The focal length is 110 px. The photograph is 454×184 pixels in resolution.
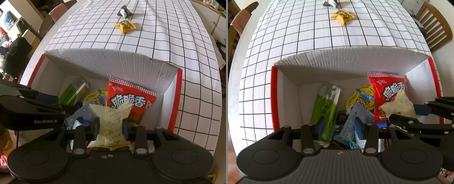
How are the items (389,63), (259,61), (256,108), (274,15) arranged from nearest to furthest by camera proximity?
(389,63), (256,108), (259,61), (274,15)

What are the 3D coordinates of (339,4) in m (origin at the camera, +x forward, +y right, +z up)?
(0.289, -0.001, 0.338)

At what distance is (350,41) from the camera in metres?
0.254

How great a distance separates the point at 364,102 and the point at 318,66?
0.381ft

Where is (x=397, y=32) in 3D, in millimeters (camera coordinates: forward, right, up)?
(271, 194, 209)

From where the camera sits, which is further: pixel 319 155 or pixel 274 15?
pixel 274 15

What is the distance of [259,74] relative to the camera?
230 mm

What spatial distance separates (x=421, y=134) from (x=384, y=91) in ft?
0.391

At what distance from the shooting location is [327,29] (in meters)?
0.261

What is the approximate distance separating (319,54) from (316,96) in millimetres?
109

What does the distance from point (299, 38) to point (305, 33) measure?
0.99 inches

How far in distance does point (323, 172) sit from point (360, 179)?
1.8 centimetres

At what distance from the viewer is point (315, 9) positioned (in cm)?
28.0

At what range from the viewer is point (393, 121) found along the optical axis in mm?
143

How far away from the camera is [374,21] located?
273mm

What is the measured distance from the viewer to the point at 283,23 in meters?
0.265

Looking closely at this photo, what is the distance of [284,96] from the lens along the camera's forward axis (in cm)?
14.8

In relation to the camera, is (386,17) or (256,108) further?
(386,17)

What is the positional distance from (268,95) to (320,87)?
0.139 meters

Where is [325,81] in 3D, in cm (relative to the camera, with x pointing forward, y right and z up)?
(22.4, -3.1, 2.7)

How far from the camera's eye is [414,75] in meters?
0.201

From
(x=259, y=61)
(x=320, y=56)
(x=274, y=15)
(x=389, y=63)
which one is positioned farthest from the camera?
(x=274, y=15)

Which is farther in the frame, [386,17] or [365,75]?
[386,17]
